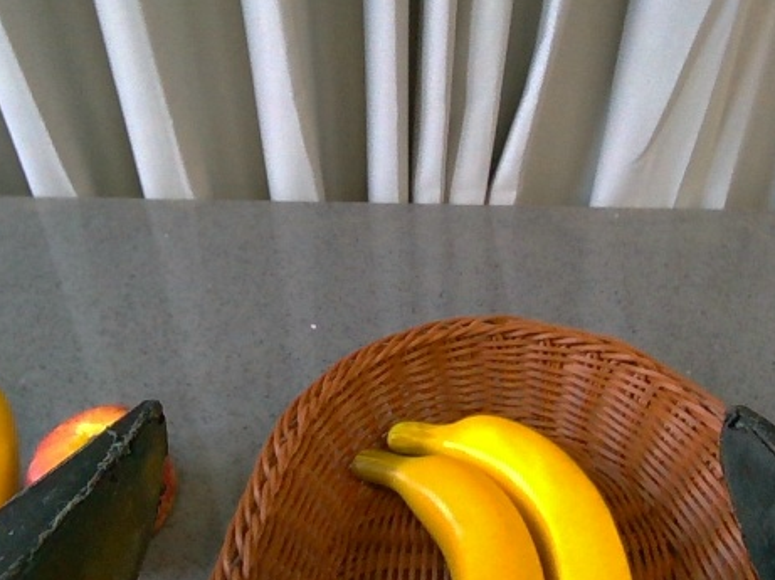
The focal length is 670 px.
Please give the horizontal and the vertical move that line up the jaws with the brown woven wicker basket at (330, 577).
Left 36 mm, down 208 mm.

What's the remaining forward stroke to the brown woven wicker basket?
122 mm.

